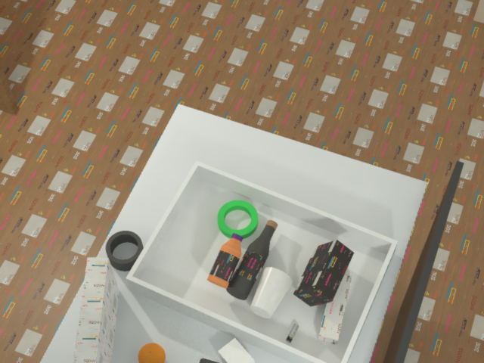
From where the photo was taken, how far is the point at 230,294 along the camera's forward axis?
220.1 centimetres

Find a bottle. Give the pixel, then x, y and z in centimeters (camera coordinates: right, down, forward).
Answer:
(252, 263), at (2.7, 21.5, 218.2)

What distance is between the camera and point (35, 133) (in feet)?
11.74

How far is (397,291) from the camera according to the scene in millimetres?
3175

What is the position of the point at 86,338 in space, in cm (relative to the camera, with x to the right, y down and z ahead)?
(-36.2, 36.6, 193.8)

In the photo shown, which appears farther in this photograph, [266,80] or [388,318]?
[266,80]

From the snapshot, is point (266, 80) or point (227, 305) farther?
point (266, 80)

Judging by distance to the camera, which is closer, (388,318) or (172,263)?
(172,263)

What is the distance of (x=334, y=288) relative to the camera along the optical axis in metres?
2.10

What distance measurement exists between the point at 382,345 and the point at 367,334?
0.96 metres

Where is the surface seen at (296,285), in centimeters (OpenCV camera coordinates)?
(14.6, 27.7, 221.3)

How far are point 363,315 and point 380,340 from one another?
1.04 metres

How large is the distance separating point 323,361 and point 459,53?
7.149 ft

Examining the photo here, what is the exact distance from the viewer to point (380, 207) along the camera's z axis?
2337 millimetres

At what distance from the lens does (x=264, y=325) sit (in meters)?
2.15

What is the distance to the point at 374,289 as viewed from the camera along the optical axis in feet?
6.98

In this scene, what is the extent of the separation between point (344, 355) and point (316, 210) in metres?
0.41

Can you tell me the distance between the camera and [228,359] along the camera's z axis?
2.07 m
